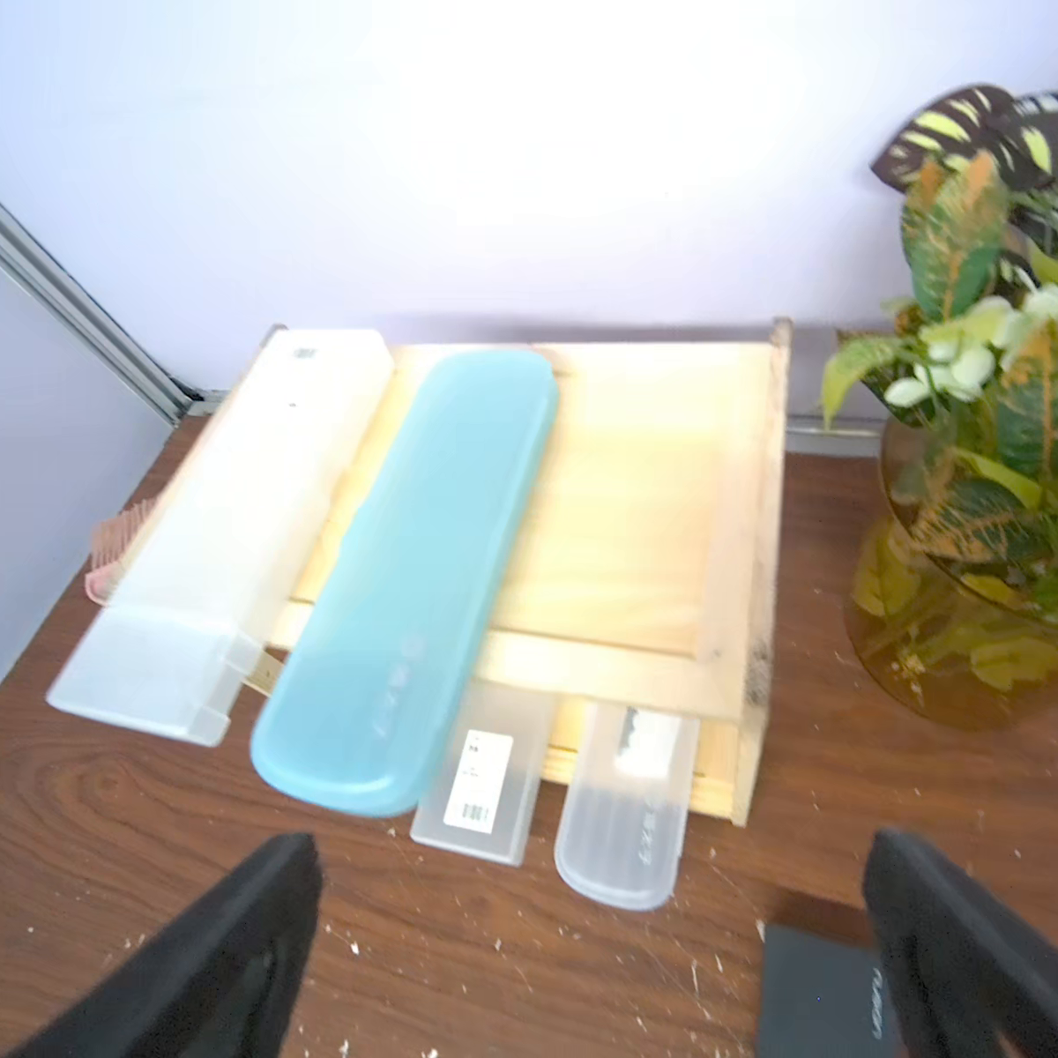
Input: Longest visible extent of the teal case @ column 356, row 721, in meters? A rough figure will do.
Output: 0.22m
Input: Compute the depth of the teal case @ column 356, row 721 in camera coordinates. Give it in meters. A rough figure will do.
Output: 0.22m
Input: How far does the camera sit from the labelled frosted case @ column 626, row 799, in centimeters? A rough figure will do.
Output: 38cm
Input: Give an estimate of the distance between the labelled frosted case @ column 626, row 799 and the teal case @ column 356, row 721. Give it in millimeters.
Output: 215mm
